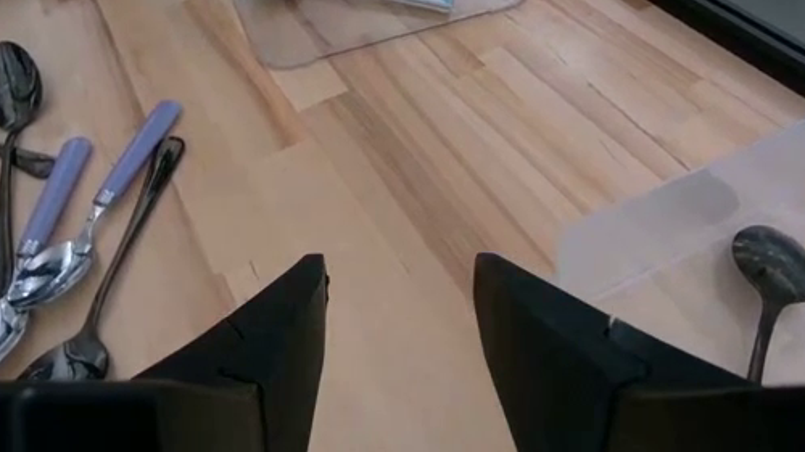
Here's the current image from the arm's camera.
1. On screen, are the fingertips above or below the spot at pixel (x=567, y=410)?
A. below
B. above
B
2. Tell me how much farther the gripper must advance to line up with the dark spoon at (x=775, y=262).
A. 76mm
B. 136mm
B
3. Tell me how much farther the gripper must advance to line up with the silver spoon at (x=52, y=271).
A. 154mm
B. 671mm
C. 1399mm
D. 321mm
A
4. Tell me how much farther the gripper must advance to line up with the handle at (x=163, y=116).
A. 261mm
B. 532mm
A
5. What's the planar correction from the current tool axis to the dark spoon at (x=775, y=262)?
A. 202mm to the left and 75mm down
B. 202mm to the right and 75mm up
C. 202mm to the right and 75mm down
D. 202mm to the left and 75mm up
C
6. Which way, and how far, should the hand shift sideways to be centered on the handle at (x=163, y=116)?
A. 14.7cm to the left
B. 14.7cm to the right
A
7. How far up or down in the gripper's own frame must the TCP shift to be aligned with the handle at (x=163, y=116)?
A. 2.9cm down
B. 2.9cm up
A
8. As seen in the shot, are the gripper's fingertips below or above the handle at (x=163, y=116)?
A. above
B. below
B
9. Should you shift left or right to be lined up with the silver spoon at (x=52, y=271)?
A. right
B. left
B
